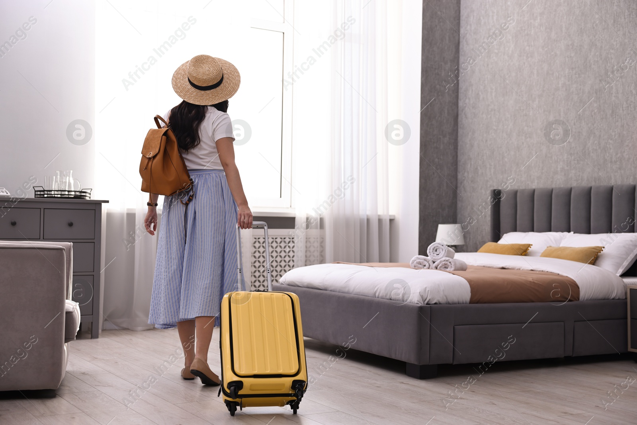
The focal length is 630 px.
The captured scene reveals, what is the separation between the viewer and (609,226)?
4.17 m

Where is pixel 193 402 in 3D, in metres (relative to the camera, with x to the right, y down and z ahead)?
(-0.48, 0.73, 2.41)

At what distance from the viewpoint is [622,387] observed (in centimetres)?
293

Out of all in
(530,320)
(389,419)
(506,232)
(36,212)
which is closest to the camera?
(389,419)

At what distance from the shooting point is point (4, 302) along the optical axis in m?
2.33

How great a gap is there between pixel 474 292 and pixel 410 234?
2453 mm

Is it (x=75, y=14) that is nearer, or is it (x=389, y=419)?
(x=389, y=419)

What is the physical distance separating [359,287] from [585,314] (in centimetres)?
126

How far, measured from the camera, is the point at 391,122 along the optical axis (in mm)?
5711

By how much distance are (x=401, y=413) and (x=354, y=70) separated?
12.0 feet

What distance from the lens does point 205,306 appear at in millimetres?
2564

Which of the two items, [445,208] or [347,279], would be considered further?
[445,208]

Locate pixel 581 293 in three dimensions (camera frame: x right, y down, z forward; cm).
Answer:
(146, 45, 350)

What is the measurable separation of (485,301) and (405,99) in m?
2.95

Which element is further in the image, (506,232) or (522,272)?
(506,232)

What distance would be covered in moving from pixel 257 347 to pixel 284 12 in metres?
3.90

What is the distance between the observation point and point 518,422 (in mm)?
2291

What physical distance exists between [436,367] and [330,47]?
3182 millimetres

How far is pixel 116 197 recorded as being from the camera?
459 cm

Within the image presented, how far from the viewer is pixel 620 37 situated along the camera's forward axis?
4246 millimetres

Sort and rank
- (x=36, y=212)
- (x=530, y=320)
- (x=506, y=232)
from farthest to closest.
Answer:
1. (x=506, y=232)
2. (x=36, y=212)
3. (x=530, y=320)

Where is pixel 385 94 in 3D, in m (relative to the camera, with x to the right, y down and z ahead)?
(0.60, -1.04, 5.59)

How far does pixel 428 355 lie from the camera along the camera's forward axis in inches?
118
